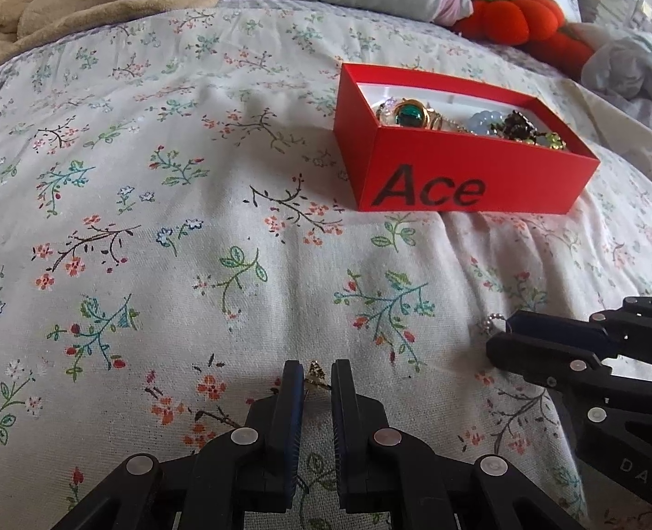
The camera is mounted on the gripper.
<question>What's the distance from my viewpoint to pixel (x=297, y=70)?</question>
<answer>roughly 36.3 cm</answer>
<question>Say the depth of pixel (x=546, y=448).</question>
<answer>roughly 10.9 cm</answer>
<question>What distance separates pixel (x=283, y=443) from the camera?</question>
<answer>roughly 7.4 cm</answer>
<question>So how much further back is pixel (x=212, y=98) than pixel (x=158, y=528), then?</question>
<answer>roughly 20.1 cm</answer>
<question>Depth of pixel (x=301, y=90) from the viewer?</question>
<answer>roughly 28.4 cm</answer>
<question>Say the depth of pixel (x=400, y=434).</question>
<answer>roughly 7.7 cm</answer>
